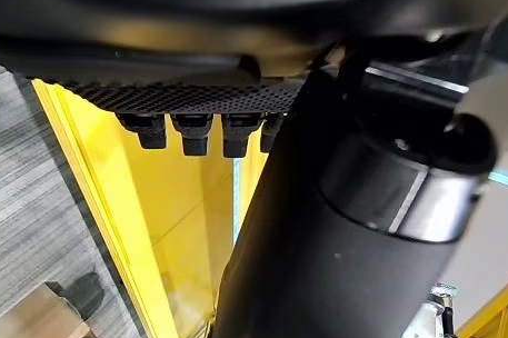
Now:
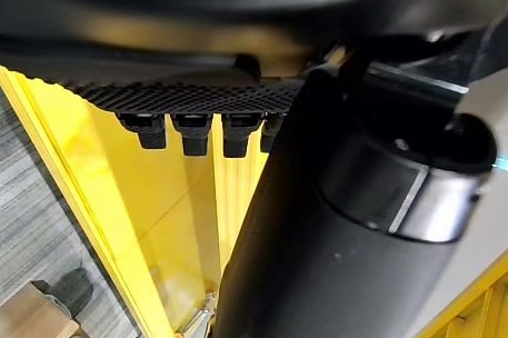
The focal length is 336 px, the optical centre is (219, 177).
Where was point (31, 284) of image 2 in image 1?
[46, 284]
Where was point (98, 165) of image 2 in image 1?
[118, 167]
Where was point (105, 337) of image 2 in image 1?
out of view
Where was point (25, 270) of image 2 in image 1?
[40, 271]
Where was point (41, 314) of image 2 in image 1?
[54, 314]
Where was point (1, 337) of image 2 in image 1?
[13, 336]
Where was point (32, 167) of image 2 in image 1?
[55, 170]
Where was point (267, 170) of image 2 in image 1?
on the gripper
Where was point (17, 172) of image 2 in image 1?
[40, 174]
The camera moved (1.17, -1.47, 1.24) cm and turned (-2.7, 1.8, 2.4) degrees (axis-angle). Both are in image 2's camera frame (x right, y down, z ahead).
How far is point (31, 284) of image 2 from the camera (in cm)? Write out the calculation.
In image 1: (46, 284)
Lens distortion: small
With the camera's turn undone = (46, 284) rotated by (2.7, -1.8, -2.4) degrees = (39, 276)
Shift in x = 39 - 31 = 8 px, too small to triangulate
Estimated depth ~ 86.2 cm
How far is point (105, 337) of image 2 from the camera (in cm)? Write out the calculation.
In image 1: out of view, so can't triangulate
Estimated depth ~ 117.3 cm
